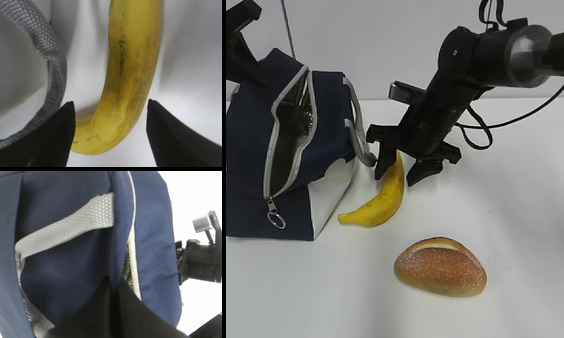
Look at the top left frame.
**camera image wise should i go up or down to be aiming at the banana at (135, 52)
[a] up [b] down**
[a] up

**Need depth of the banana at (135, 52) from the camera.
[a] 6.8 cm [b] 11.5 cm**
[b] 11.5 cm

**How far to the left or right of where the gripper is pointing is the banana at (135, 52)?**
Right by 1.8 cm.

